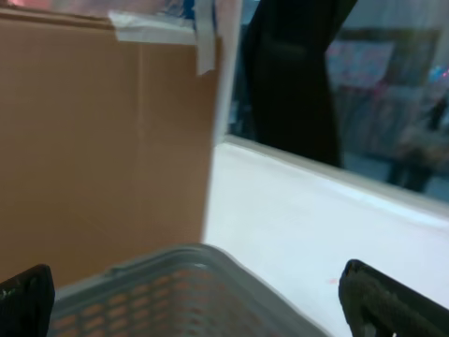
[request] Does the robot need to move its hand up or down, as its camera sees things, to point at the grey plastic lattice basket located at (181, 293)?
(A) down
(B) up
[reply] A
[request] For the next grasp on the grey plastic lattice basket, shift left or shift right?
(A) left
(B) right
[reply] A
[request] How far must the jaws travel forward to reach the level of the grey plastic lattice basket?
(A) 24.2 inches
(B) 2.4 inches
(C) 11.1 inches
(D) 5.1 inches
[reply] C
